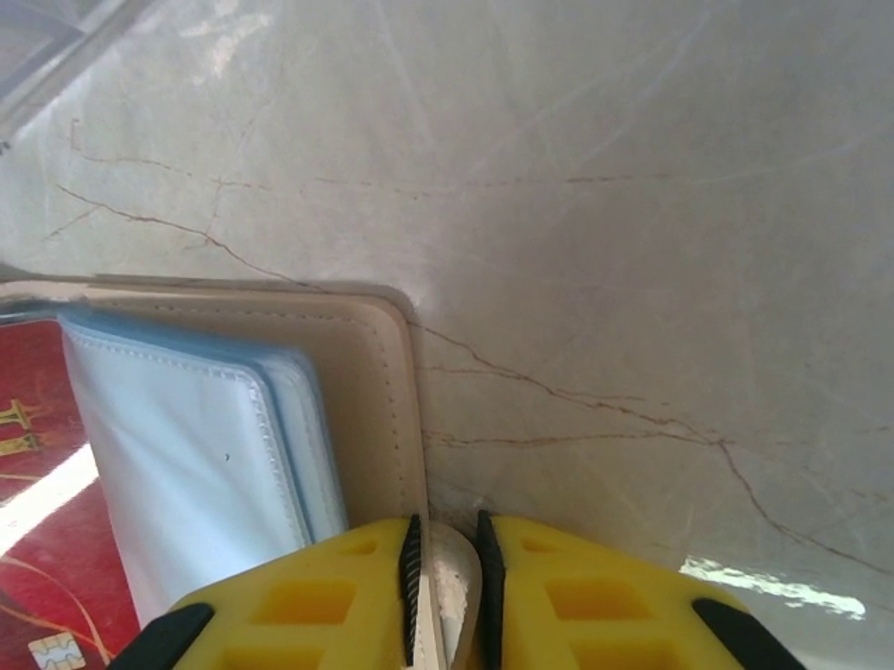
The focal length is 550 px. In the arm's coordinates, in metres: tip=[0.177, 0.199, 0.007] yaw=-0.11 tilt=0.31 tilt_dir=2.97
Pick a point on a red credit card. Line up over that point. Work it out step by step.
Red credit card: at (35, 476)
Where the gripper would land: (449, 543)
Offset right in the picture ≈ -0.085 m
Offset up in the picture ≈ 0.000 m
Picture right, in the arm's axes = (cos(yaw), sin(yaw)) = (cos(-0.11), sin(-0.11)) = (0.994, -0.110)
Picture up, in the arm's axes = (-sin(yaw), cos(yaw)) = (0.110, 0.994)
Move = offset right × picture right + offset up × picture up = -0.085 × (0.994, -0.110) + 0.000 × (0.110, 0.994) = (-0.084, 0.009) m
New position = tip + move = (0.177, 0.199) + (-0.084, 0.009) = (0.093, 0.208) m
Length of the move = √((-0.084)² + 0.009²) = 0.084 m
Lined up before the move (within 0.02 m)? 0.084 ≥ 0.02, so no
